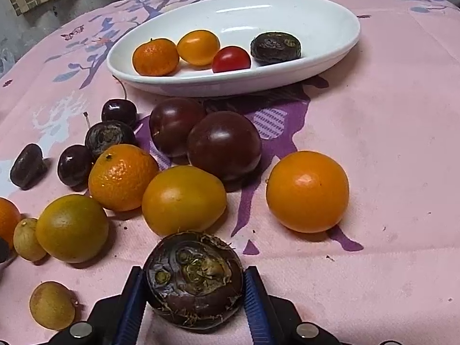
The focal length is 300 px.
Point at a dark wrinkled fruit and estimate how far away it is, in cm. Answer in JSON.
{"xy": [192, 272], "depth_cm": 11.2}
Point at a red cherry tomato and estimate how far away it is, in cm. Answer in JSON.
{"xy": [232, 57], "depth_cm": 20.6}
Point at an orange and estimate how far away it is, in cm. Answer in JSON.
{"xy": [307, 192], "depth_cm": 11.8}
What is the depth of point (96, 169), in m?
0.164
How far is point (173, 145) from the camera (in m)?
0.177
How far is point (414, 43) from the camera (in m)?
0.214
